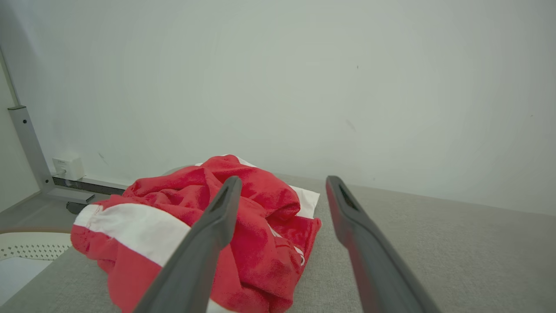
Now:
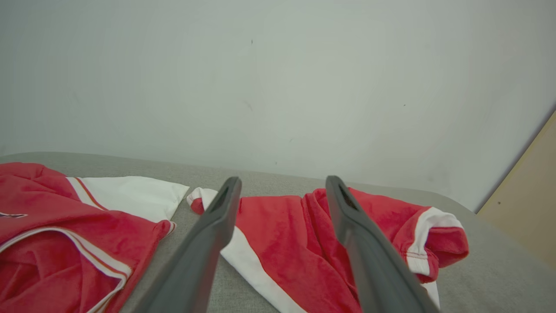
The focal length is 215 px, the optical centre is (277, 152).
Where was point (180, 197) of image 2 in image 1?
[315, 202]
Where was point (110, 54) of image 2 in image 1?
[239, 87]
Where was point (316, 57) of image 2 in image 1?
[418, 73]
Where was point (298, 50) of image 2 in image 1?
[399, 68]
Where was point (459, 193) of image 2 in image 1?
out of view
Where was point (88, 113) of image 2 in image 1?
[220, 133]
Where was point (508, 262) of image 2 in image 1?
out of view
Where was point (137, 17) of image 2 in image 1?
[261, 57]
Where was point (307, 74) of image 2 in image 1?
[409, 90]
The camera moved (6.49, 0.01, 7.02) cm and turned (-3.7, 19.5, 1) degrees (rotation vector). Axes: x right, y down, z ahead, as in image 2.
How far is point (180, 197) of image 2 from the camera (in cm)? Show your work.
In image 1: (315, 202)
Lens distortion: small
Without the rotation = (315, 202) rotated by (3.7, -19.5, -1) degrees = (242, 187)
Shift in x = 242 - 180 = 62 px
Pixels from centre = 242 - 277 = -35 px
Depth = (focal length × move right - pixels from centre × move ahead) / shift = (215 × 6.49 - (-35) × 7.02) / 62 = (1395.35 - (-245.7)) / 62 = 1641.05 / 62 = 26.5 cm
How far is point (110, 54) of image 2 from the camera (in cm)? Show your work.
In image 1: (239, 87)
Lens distortion: too large to triangulate
Estimated depth ≈ 47.1 cm
